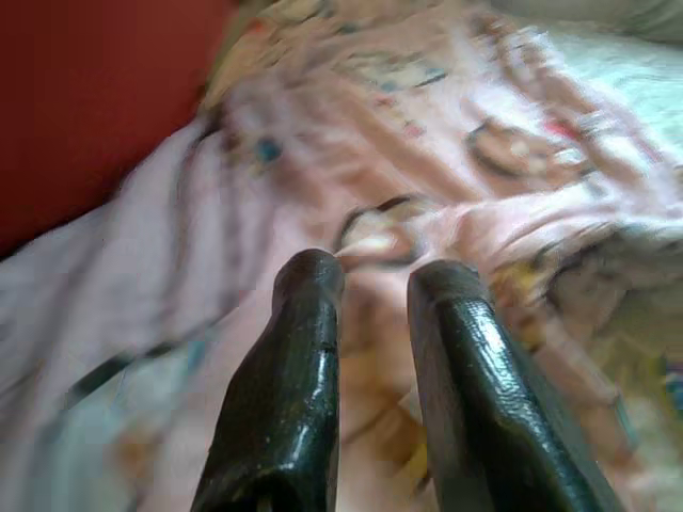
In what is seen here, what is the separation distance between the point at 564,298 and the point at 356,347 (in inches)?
7.75

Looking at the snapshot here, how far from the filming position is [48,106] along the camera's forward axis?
10.82 inches

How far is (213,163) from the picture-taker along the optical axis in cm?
46.5

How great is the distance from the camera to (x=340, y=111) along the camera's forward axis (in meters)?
0.622

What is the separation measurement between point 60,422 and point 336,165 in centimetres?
38.0

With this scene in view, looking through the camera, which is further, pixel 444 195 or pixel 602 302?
pixel 444 195

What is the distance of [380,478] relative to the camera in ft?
0.833

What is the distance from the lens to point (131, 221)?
347mm

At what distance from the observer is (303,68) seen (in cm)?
71.9

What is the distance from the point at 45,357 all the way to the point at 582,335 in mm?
403

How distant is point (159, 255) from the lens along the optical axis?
33.5 cm

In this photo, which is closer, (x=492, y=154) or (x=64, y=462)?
(x=64, y=462)

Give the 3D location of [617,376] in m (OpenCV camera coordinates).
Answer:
(0.238, 0.103, 0.369)

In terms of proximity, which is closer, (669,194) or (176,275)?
(176,275)

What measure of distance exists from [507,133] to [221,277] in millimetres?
498

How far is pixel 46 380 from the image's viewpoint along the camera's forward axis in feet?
0.792

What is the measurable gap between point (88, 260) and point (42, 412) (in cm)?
11.7

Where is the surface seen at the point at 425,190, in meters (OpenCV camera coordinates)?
(0.095, -0.076, 0.496)

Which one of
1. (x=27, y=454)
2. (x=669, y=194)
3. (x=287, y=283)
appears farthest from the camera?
(x=669, y=194)

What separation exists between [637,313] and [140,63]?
0.515 m

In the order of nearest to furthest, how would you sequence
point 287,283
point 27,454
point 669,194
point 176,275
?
point 287,283
point 27,454
point 176,275
point 669,194

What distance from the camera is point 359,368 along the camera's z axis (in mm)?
296

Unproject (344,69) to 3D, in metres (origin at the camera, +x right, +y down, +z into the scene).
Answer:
(0.002, -0.328, 0.753)
